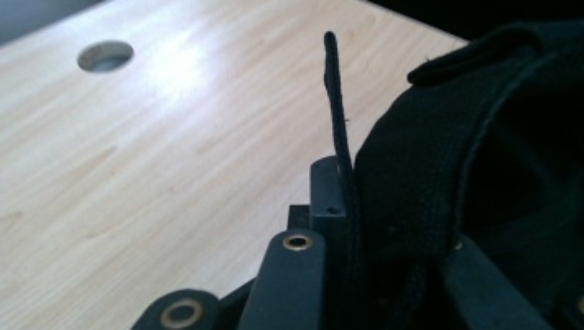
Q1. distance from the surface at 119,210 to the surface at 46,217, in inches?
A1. I get 1.8 inches.

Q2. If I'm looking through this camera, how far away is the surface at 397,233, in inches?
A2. Around 2.9 inches.

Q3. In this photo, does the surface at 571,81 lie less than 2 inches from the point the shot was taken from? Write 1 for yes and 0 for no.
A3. 0

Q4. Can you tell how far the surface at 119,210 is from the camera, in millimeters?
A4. About 240 millimeters.

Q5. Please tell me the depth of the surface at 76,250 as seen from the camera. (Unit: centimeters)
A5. Close to 22.3 centimeters.

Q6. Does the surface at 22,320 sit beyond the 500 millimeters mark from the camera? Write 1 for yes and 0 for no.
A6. 0

